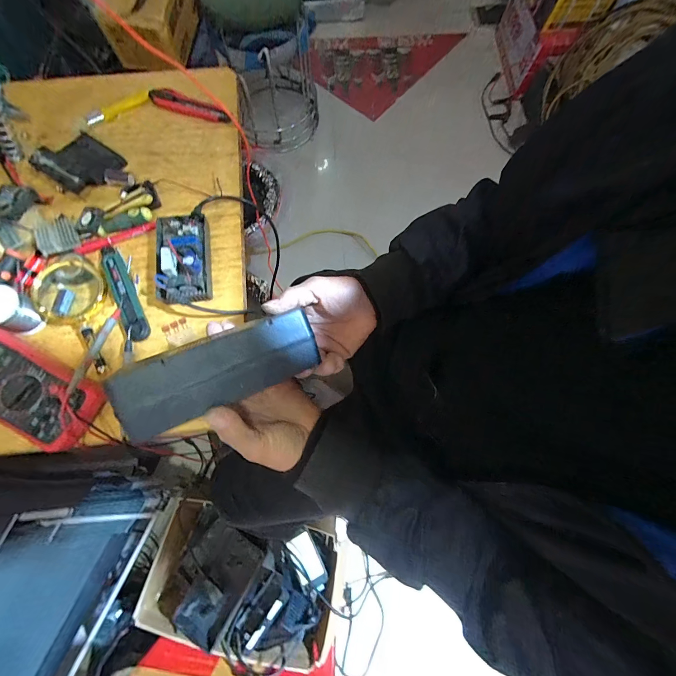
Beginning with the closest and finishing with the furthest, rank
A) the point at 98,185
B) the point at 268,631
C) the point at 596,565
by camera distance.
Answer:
the point at 596,565 → the point at 98,185 → the point at 268,631

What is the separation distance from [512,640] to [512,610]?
0.069 feet

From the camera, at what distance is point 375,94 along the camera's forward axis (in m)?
1.26

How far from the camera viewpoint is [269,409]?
13.31 inches

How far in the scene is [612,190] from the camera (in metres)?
0.20

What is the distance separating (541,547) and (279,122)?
52.14 inches

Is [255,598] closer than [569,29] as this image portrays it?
Yes

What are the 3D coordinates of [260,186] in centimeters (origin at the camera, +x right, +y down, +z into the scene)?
(-27.3, -53.3, 109.4)

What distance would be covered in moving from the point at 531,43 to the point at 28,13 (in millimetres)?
1603

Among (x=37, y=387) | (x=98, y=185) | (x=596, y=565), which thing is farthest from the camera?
(x=98, y=185)

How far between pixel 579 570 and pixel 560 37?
1.64 m

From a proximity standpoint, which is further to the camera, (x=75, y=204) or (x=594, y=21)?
(x=594, y=21)

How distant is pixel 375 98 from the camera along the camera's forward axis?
126.5 cm

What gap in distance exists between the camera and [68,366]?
42.7 centimetres

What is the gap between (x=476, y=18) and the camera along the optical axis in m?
1.40

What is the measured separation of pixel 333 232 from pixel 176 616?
108.3 cm

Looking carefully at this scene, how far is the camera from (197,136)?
1.766ft

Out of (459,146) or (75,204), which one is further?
(459,146)

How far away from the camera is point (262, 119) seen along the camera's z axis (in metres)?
1.07

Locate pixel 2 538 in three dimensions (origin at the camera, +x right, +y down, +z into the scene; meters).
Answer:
(-0.476, 0.285, 0.441)

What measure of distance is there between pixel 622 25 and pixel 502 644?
1.49 meters

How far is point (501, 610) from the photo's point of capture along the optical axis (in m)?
0.25

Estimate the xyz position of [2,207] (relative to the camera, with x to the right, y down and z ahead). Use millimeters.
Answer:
(-497, -193, 460)
